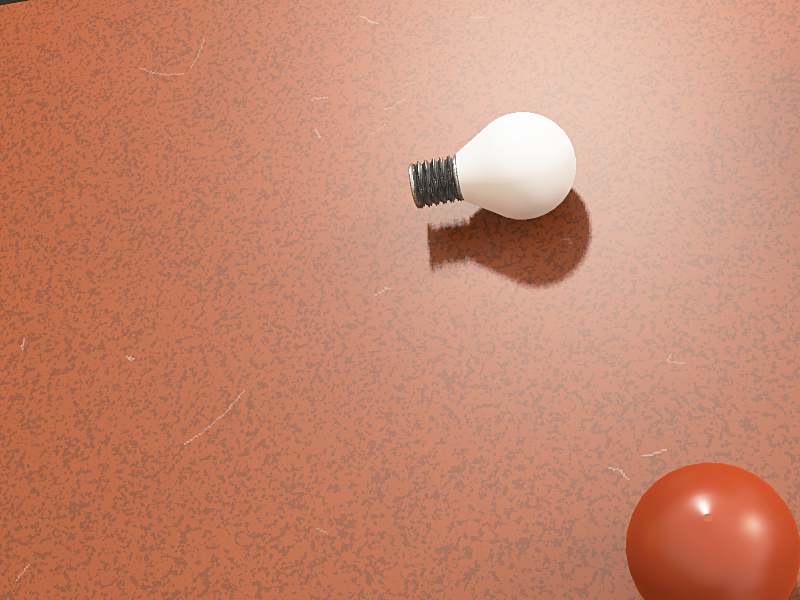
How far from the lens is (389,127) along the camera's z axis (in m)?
0.437

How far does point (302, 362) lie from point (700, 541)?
0.451 ft

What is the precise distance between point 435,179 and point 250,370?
3.02 inches

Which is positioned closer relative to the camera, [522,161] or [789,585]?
[789,585]

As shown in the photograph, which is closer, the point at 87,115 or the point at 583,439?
the point at 583,439

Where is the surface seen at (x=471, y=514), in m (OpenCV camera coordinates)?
(0.019, 0.056, 0.367)

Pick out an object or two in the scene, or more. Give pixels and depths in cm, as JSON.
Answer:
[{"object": "bulb", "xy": [502, 169], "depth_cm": 38.6}]

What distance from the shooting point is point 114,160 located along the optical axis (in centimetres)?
45.8

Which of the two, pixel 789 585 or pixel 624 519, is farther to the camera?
pixel 624 519

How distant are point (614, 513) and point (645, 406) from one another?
31 millimetres

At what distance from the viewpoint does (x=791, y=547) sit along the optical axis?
31.4cm

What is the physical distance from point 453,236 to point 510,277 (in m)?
0.023

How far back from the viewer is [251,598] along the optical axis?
1.214 feet

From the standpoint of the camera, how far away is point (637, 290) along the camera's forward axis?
1.273 ft

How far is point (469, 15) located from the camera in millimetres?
452

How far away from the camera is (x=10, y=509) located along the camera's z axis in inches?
15.79

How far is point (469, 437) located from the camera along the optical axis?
37.8 centimetres

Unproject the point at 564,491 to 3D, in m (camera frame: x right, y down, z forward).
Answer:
(0.043, 0.050, 0.364)
